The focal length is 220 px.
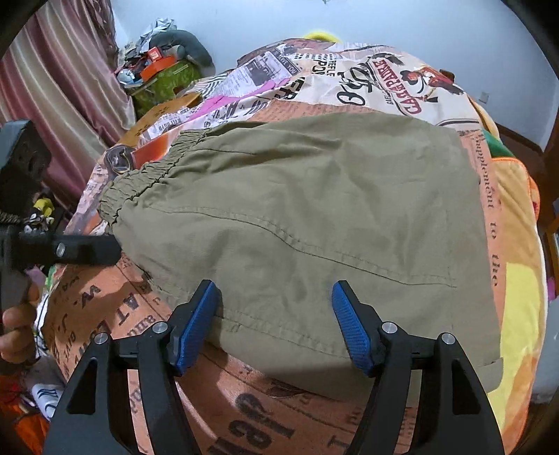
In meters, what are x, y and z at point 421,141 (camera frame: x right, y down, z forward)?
(0.183, -0.112, 0.202)

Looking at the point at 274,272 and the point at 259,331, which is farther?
the point at 274,272

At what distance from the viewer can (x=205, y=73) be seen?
1391 mm

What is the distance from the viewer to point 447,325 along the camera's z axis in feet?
0.30

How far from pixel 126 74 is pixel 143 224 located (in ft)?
6.70

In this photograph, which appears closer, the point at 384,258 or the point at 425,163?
the point at 384,258

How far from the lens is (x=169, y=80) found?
1.14m

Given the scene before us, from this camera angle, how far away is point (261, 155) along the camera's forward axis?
19.9 centimetres

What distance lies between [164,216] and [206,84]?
3.530 feet

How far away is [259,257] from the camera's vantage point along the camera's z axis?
0.13 meters

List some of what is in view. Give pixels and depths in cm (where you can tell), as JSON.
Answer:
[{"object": "pants", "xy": [314, 217], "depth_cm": 15.0}, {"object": "bed cover", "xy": [314, 420]}, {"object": "striped curtain", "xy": [59, 88]}]

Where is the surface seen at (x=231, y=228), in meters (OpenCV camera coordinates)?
(-0.027, -0.003, 0.135)

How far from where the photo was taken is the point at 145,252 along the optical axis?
128 millimetres

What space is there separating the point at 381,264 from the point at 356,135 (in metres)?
0.16

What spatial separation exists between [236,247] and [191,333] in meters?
0.06

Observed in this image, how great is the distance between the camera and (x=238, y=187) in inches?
6.55

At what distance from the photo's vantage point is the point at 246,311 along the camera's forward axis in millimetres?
109

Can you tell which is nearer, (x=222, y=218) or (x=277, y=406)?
(x=277, y=406)
